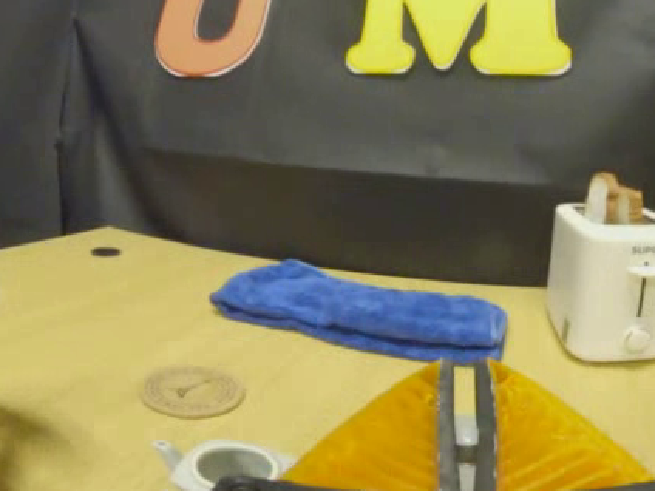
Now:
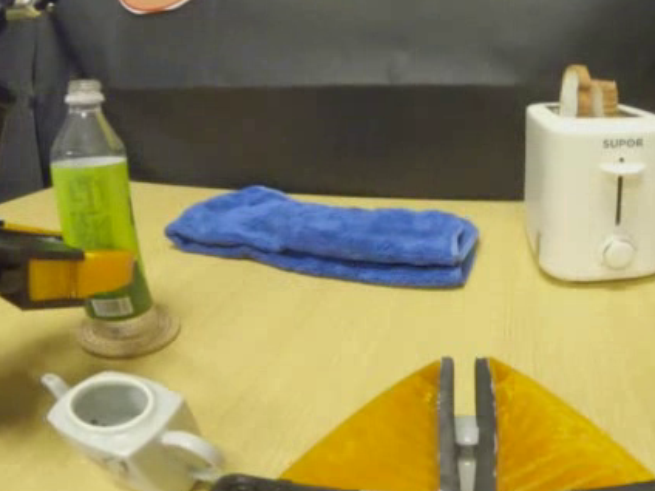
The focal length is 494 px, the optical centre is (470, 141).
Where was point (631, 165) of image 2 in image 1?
[654, 269]
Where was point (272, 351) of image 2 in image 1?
[337, 421]
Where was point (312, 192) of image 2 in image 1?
[346, 269]
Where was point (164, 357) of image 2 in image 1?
[230, 420]
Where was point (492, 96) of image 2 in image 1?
[522, 193]
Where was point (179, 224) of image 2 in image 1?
[225, 293]
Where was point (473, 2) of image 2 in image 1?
[509, 103]
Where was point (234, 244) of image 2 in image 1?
[280, 316]
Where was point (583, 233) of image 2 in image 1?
[607, 323]
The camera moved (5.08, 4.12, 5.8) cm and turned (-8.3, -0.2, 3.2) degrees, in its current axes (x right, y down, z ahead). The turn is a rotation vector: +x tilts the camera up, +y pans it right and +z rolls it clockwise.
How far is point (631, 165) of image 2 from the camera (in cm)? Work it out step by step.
Same point in image 1: (654, 269)
Lens distortion: too large to triangulate
Depth ≈ 40.2 cm
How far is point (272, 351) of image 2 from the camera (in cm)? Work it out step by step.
Same point in image 1: (337, 421)
Lens distortion: too large to triangulate
Depth ≈ 31.2 cm
